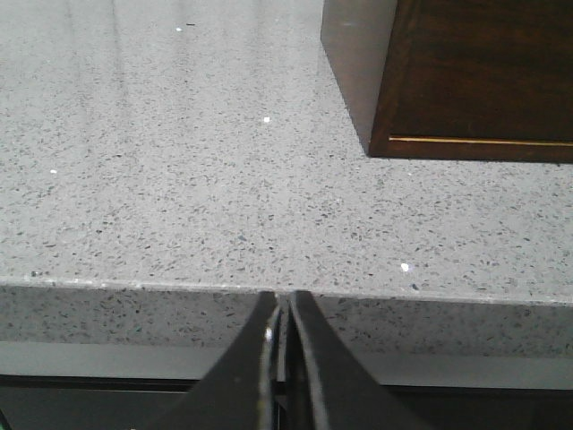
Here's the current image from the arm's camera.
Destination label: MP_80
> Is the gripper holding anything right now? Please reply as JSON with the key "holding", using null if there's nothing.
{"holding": null}
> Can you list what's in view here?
A speckled grey stone-like surface, part of a dark brown wooden box-like object, and dark gripper fingers at the bottom edge.
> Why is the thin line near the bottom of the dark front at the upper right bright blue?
It isn't blue; it's gold-coloured.
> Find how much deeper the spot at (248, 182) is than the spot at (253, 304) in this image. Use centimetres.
6.0 cm more distance.
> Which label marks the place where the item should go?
MP_80
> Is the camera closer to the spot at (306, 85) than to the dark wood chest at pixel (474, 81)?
nope
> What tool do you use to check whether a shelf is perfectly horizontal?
A spirit level
